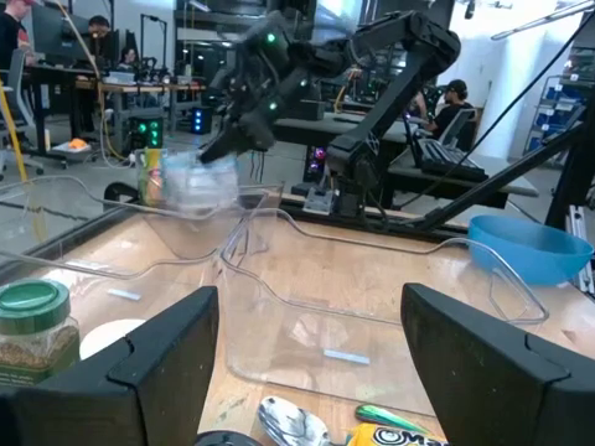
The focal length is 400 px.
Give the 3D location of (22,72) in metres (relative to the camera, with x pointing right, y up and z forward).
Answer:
(-2.440, 1.341, 3.386)

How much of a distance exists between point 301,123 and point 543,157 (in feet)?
2.05

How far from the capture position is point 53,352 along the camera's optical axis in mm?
228

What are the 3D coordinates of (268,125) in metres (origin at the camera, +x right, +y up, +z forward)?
(-0.042, 0.139, 0.573)

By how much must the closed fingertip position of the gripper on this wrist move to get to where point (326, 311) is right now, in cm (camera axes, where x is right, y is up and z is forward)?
(2.8, -7.6, 32.8)

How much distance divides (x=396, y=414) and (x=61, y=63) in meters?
4.68

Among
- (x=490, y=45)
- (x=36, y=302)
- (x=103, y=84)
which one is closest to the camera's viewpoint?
(x=36, y=302)

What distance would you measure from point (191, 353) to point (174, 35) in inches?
193.43

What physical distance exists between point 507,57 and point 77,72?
4.12 metres

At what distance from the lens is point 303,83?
61.6 centimetres

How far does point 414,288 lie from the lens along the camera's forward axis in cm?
10.3

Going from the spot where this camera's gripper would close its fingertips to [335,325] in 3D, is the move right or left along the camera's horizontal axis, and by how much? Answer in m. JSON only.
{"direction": "right", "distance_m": 0.038}

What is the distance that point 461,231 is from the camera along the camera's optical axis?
0.77 meters

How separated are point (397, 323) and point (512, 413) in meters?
0.41

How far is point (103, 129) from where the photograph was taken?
4.39 meters

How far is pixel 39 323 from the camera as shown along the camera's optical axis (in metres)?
0.22

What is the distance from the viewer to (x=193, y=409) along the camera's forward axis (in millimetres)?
83

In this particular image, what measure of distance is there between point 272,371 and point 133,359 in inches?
12.14

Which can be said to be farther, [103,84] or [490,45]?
[103,84]

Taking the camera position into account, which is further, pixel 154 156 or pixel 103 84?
pixel 103 84

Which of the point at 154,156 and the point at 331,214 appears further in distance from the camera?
the point at 331,214

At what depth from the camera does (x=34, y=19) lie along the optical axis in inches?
138.69

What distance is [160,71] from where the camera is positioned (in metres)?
4.41

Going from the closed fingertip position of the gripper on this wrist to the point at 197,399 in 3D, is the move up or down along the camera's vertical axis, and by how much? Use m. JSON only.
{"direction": "down", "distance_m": 0.018}

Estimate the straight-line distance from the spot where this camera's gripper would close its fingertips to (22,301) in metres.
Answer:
0.20

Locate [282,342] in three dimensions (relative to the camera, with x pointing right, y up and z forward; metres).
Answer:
(-0.016, -0.118, 0.395)

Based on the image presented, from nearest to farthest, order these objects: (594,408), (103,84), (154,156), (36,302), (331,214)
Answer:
(594,408) → (36,302) → (154,156) → (331,214) → (103,84)
